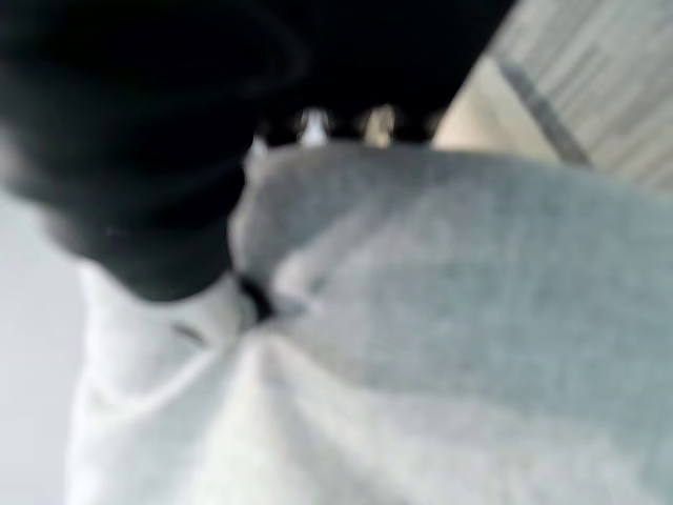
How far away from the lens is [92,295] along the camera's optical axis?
0.287ft

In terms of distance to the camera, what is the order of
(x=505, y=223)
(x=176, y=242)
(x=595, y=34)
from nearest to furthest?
1. (x=176, y=242)
2. (x=505, y=223)
3. (x=595, y=34)

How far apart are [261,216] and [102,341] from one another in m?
0.057

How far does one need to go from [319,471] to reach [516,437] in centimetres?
4.7

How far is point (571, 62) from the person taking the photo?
0.660ft

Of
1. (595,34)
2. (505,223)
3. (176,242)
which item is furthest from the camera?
(595,34)

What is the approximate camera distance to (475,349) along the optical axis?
83mm

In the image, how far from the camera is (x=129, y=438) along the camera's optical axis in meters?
0.099

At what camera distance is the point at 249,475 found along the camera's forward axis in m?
0.088

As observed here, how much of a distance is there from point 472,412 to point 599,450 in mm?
26

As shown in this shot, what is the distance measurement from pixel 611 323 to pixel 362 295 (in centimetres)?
5.9

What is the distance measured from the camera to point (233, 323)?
0.092 m

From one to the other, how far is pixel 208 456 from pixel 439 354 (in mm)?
70

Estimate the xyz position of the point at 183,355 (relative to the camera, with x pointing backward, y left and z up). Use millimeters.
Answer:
(-96, 39, -25)

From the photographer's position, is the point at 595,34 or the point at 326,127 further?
the point at 595,34

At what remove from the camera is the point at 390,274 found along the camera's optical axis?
0.090 m

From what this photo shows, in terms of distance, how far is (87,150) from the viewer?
0.158ft

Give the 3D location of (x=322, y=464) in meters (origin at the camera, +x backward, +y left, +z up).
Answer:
(-0.082, 0.000, -0.048)

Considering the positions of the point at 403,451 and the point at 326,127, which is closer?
the point at 403,451

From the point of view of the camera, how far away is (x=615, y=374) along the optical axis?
0.247ft

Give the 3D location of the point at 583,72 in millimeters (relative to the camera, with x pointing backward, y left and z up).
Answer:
(-197, -157, 117)

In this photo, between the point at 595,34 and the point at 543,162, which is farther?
the point at 595,34

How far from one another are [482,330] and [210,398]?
0.251 feet
